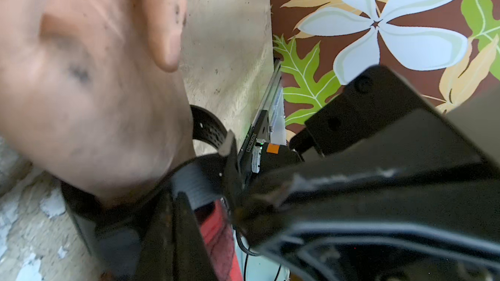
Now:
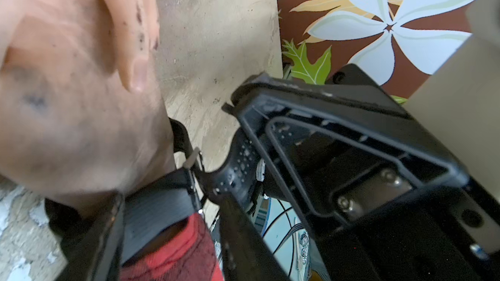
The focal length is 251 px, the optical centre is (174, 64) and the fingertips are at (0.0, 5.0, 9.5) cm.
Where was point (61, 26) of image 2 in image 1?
out of view
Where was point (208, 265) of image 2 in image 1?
[229, 251]
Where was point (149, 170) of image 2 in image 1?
[175, 155]
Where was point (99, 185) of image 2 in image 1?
[134, 171]
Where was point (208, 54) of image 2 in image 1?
[209, 43]
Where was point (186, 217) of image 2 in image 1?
[212, 202]
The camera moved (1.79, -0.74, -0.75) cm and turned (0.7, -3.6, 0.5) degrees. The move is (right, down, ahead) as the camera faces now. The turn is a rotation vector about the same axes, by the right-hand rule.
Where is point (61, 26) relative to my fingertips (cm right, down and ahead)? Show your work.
Match in image 1: out of view, so can't triangulate
Depth ≈ 8.5 cm
Right of the camera = (x - centre x) * depth / focal length = (61 - 174) * 8.5 / 251 = -3.8 cm
Down from the camera = (y - centre y) * depth / focal length = (26 - 64) * 8.5 / 251 = -1.3 cm
From the fingertips = (right, down, depth) - fingertips = (-3.8, -1.3, 8.5) - (0.0, 5.0, 9.5) = (-3.8, -6.3, -1.0) cm
If I closed now, would that point be between the fingertips? no
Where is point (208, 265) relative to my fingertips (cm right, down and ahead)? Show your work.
Match in image 1: (229, 251)
Lens distortion: small
Without the rotation = (229, 251) rotated by (-0.7, 3.6, -0.5) degrees = (248, 258)
Disparity in x = 248 - 208 = 40 px
Pixels from centre = 248 - 174 = 74 px
Depth = (focal length * move right - pixels from centre * move ahead) / disparity = (251 * 1.79 - 74 * (-0.75)) / 40 = (449.29 - (-55.5)) / 40 = 504.79 / 40 = 12.6 cm
Right of the camera ≈ 1.7 cm
Down from the camera ≈ 9.4 cm
From the fingertips = (right, down, depth) - fingertips = (1.7, 9.4, 12.6) - (0.0, 5.0, 9.5) = (1.7, 4.4, 3.1) cm
If I closed now, would that point be between the fingertips? no
